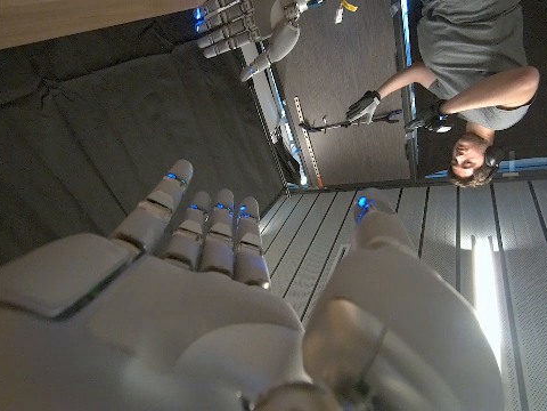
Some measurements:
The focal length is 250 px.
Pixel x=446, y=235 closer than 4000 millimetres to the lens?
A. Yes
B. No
A. Yes
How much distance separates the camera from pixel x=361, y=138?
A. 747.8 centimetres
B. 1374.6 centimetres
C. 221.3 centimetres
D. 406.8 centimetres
C. 221.3 centimetres
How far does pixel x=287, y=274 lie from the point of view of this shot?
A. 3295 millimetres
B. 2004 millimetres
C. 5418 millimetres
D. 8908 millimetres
B. 2004 millimetres
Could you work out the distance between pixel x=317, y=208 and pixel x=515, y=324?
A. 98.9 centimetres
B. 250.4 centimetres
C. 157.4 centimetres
C. 157.4 centimetres
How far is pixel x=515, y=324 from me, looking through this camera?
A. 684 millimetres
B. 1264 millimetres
B. 1264 millimetres
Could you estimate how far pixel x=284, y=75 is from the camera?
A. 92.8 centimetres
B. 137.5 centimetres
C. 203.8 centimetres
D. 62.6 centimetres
C. 203.8 centimetres
